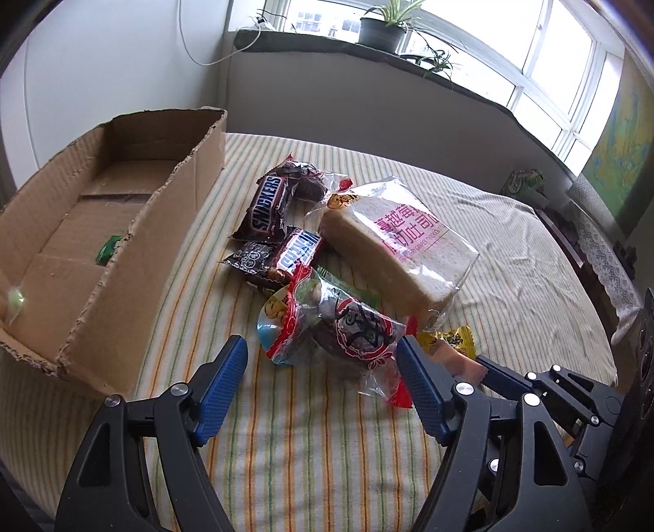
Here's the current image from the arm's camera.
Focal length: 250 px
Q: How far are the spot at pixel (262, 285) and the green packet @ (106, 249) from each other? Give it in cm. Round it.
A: 12 cm
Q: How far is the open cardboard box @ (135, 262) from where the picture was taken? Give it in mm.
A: Estimated at 90 mm.
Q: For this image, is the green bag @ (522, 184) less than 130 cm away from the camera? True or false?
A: True
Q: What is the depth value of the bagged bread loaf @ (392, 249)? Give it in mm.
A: The depth is 155 mm.
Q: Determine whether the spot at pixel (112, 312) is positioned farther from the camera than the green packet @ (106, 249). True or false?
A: False
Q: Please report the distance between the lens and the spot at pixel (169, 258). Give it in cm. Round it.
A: It's roughly 14 cm from the lens.
